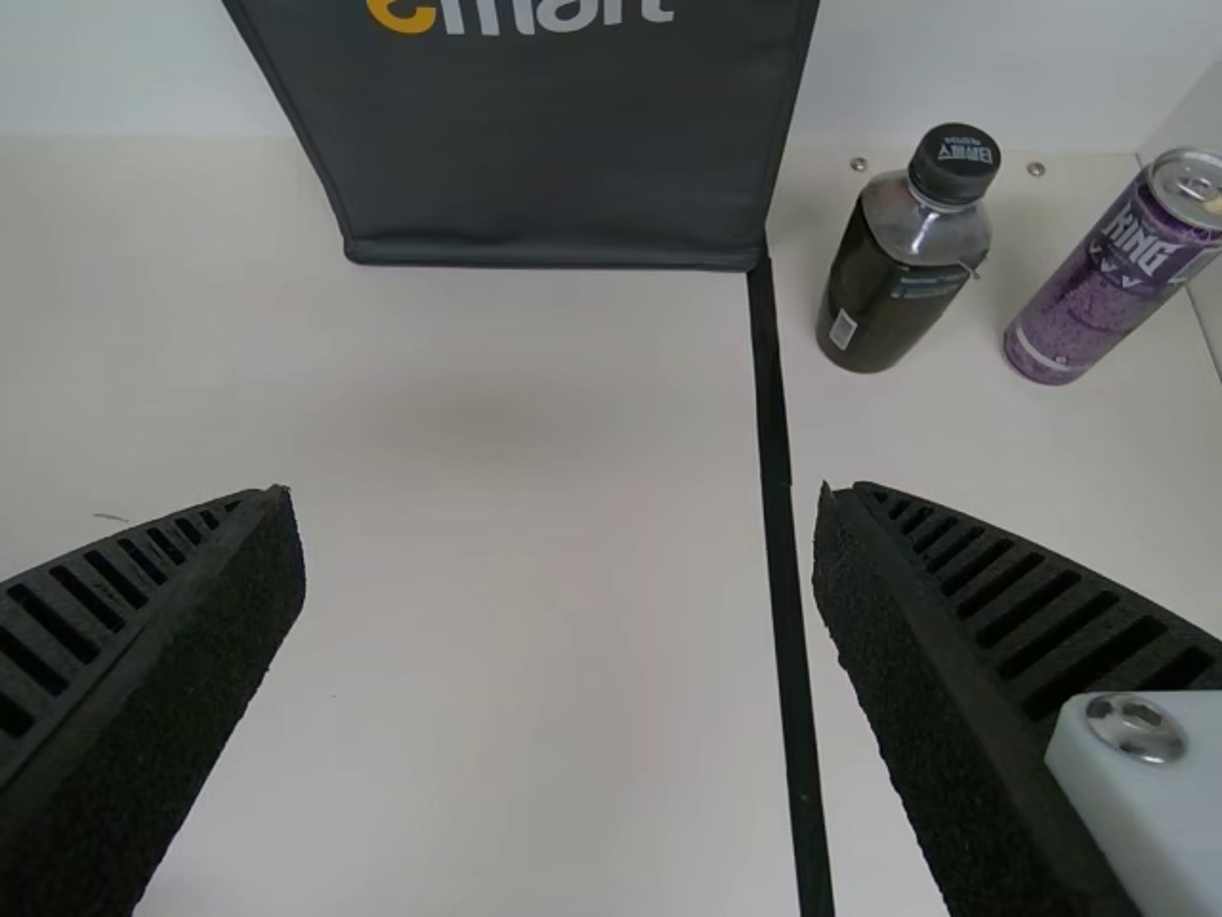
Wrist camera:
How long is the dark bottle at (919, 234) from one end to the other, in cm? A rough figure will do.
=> ~16 cm
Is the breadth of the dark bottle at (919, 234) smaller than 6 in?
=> Yes
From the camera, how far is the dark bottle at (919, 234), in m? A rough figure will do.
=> ~0.39 m
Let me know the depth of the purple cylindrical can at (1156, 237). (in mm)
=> ~380 mm
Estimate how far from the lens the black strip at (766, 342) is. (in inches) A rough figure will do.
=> ~20 in
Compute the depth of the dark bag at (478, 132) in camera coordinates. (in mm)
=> ~446 mm
